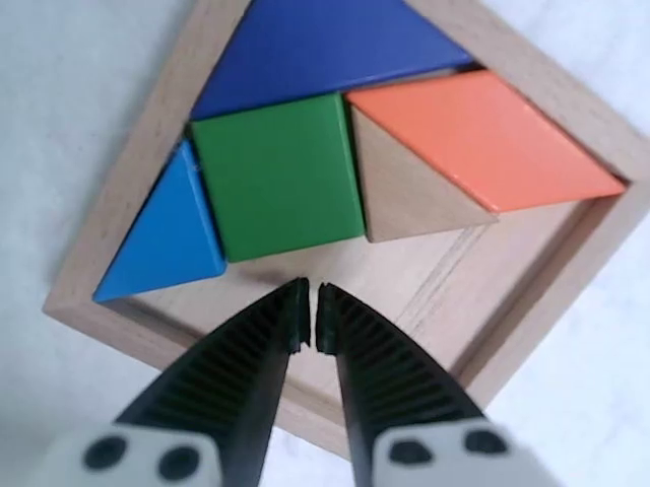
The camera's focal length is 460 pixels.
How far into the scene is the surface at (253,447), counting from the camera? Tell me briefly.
Maybe 89 mm.
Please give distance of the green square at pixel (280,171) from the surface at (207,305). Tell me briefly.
Somewhere around 46 mm.
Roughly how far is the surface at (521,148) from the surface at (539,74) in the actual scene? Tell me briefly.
Estimated: 18 mm.
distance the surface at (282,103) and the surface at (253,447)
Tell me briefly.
About 76 mm.
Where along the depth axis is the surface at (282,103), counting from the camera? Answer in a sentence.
It's about 110 mm away.
